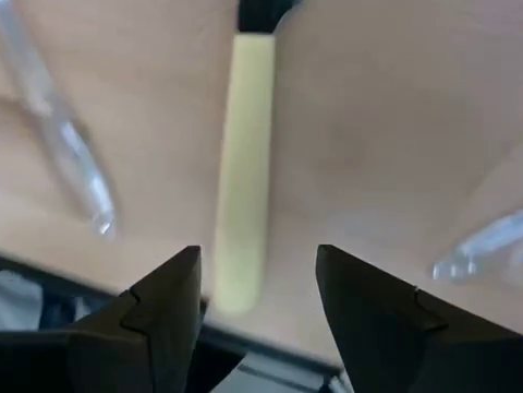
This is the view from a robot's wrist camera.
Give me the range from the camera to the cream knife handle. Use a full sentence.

Relative to the camera, the cream knife handle sits at a depth of 12.3 centimeters.

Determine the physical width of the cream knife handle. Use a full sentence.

The width across the cream knife handle works out to 1.8 centimeters.

